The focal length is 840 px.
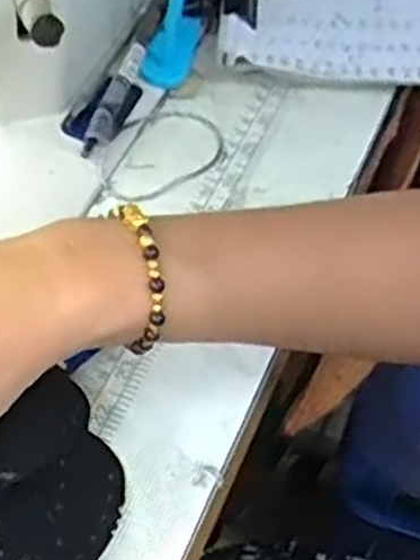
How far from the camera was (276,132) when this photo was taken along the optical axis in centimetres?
46.8

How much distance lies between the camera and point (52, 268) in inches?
10.25

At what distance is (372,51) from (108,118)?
0.15m

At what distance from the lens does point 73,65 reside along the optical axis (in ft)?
1.49

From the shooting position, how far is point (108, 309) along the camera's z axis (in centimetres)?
26.2

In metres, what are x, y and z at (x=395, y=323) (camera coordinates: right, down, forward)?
(0.068, 0.017, 0.324)

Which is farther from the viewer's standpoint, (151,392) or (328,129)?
(328,129)

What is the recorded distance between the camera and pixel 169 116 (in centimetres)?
47.4

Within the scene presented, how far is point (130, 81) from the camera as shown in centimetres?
47.8

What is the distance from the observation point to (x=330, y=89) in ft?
1.60

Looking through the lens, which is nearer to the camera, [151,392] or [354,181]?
[151,392]

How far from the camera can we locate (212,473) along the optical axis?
330 millimetres

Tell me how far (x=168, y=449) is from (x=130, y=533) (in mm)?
41

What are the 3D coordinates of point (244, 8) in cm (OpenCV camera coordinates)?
(1.8, -15.1, 50.7)

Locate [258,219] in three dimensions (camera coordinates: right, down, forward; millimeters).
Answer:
(17, -21, 310)

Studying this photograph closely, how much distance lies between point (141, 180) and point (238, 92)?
0.09m

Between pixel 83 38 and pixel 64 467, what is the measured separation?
241mm

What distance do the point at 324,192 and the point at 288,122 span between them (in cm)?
5.0

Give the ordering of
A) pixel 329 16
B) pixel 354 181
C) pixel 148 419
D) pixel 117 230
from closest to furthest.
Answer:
pixel 117 230 < pixel 148 419 < pixel 354 181 < pixel 329 16

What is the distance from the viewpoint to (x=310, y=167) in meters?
0.45

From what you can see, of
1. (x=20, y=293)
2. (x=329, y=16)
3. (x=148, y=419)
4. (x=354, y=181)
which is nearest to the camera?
(x=20, y=293)

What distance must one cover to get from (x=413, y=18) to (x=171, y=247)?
294 millimetres
